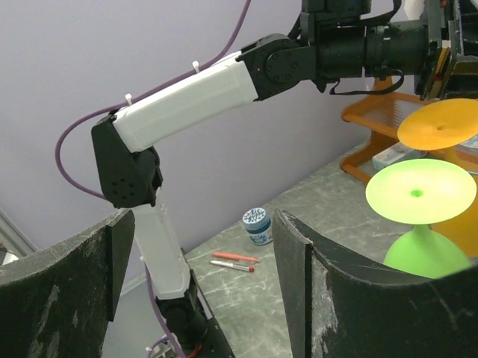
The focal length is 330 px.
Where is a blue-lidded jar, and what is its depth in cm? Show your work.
Location: (255, 224)
Edge pixels: (250, 210), (267, 244)
Apparent size = √((267 - 250)² + (244 - 210)²) = 38 px
Actual size ≈ 9.2 cm
Depth = focal length · actual size / apparent size = 330 · 9.2 / 38 = 79.9 cm
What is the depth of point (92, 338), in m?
0.100
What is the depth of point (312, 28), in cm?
34.1
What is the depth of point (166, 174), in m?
0.826
